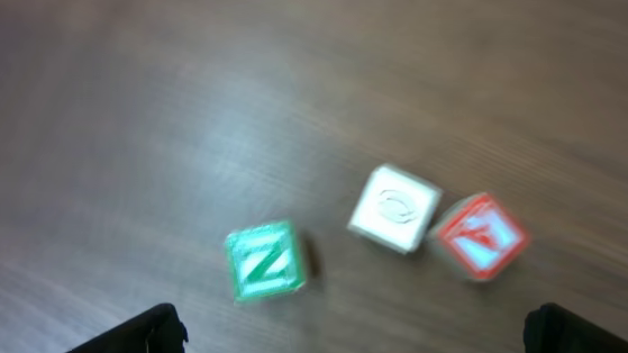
Q: From this vantage point, how far off is the red-printed white cube at (480, 238) in mm?
A: 161
Q: Verify: TCP axis passes within 30 millimetres of the red-printed white cube at (480, 238).
A: no
